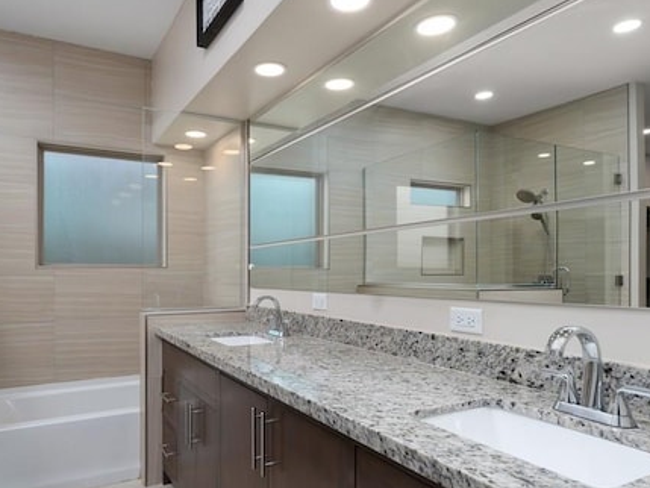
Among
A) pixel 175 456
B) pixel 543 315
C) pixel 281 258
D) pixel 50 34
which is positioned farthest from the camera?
pixel 50 34

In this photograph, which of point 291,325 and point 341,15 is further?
point 291,325

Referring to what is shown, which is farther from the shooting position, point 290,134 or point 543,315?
point 290,134

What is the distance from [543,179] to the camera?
1388 millimetres

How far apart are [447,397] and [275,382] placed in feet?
1.53

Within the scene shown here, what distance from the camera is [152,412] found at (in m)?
2.54

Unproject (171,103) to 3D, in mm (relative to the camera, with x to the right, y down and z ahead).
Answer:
(-1013, -918, 3035)

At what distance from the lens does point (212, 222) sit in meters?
3.05

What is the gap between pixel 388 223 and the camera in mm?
1957

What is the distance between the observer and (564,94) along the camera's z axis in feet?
4.32

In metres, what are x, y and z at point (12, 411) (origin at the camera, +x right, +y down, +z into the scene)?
(-2.05, 1.10, 2.83)

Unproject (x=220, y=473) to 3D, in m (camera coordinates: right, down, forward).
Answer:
(-0.40, 0.87, 1.70)

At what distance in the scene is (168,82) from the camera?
315 centimetres

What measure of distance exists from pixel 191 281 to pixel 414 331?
5.43 ft

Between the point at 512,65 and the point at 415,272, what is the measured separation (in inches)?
28.9

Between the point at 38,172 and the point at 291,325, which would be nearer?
the point at 291,325

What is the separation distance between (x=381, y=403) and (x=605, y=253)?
0.67m

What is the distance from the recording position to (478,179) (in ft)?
5.20

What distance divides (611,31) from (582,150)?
0.28 metres

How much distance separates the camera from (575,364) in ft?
3.96

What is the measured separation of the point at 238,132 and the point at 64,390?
2.15m

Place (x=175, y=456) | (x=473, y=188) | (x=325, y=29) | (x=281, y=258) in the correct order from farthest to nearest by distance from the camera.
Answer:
(x=281, y=258) > (x=175, y=456) > (x=325, y=29) > (x=473, y=188)

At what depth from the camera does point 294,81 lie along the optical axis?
2.40m
